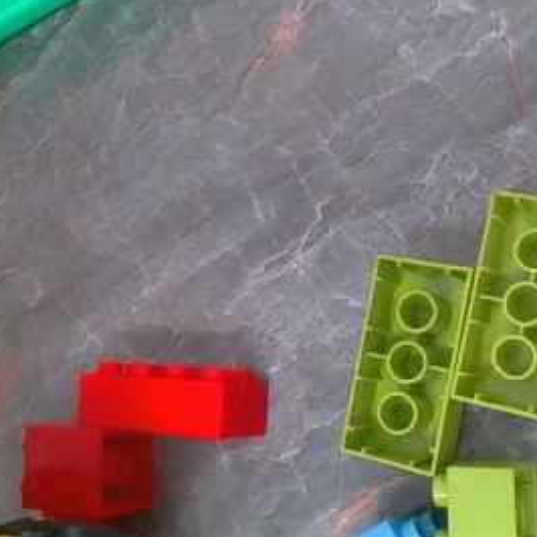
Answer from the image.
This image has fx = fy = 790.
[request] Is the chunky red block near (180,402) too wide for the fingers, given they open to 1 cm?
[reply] yes
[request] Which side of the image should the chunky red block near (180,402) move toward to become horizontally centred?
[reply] right
